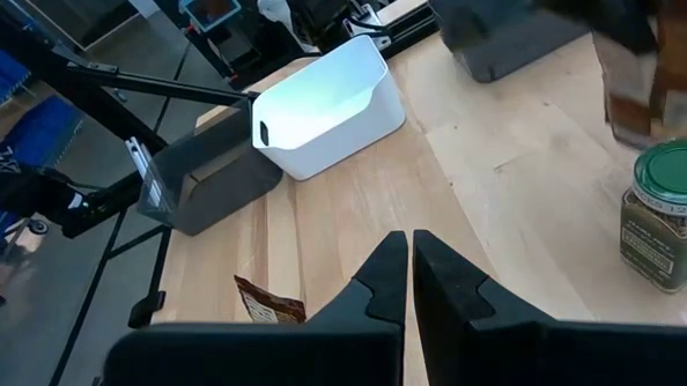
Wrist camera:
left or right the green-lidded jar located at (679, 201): right
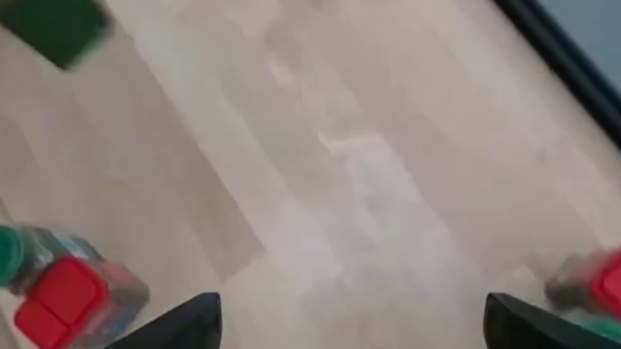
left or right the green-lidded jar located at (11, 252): left
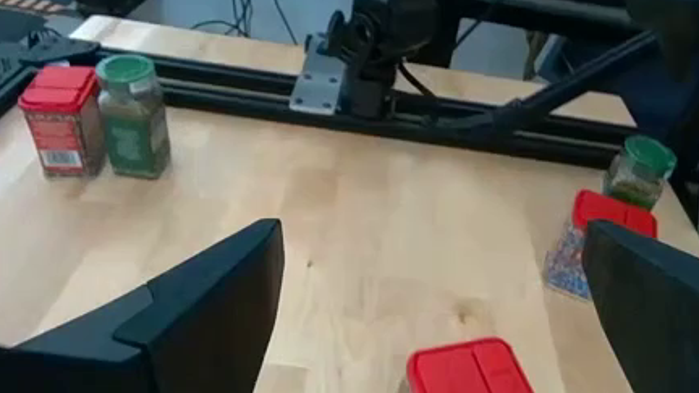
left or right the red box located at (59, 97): left
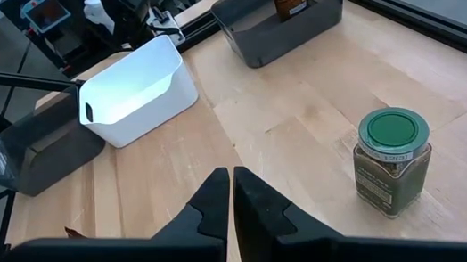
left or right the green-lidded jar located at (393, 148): right
